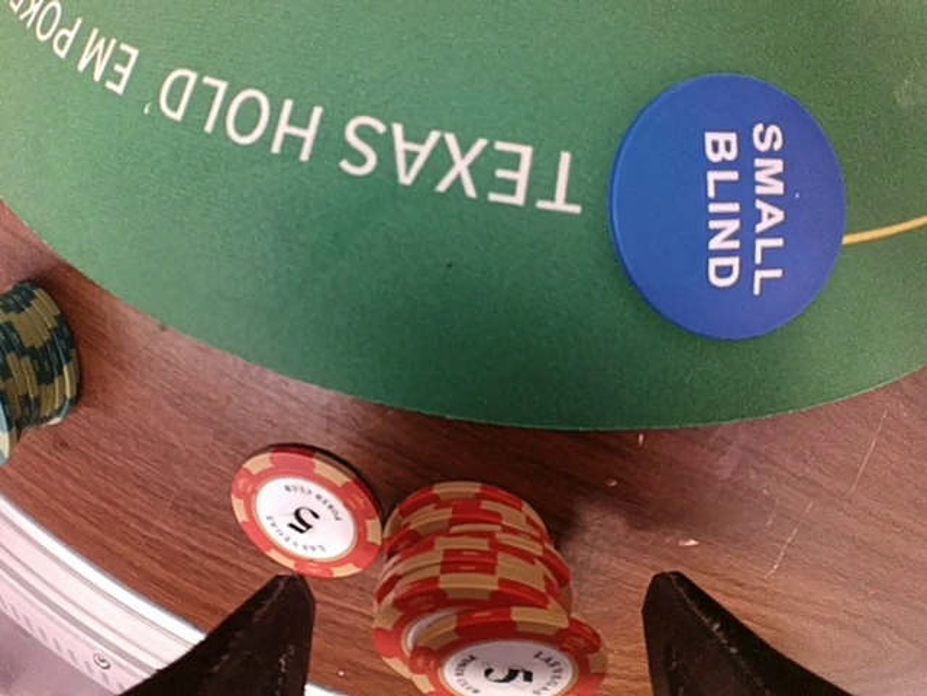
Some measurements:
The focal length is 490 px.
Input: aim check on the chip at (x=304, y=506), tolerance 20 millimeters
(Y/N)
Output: N
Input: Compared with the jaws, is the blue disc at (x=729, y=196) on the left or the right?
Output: right
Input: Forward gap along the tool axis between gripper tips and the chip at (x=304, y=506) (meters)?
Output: 0.02
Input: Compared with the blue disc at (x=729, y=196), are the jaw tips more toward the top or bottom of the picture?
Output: bottom
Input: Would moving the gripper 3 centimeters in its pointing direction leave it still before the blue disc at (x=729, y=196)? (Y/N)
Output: N
